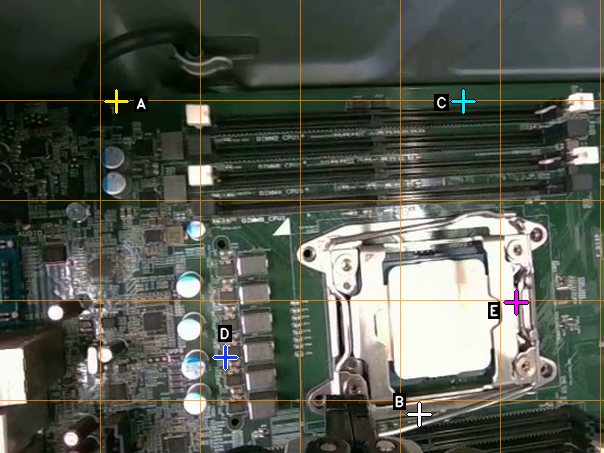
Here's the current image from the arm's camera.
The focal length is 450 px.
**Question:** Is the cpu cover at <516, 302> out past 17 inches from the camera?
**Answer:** Nope.

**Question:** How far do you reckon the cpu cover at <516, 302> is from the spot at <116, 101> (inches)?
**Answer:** 6.7 inches.

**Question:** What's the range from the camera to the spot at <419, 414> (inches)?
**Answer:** 6.8 inches.

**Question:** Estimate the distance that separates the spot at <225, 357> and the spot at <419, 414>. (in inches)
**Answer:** 3.1 inches.

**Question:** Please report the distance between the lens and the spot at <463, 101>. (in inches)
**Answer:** 7.0 inches.

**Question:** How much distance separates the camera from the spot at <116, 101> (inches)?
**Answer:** 6.4 inches.

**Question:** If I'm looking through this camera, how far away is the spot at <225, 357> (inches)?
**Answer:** 6.5 inches.

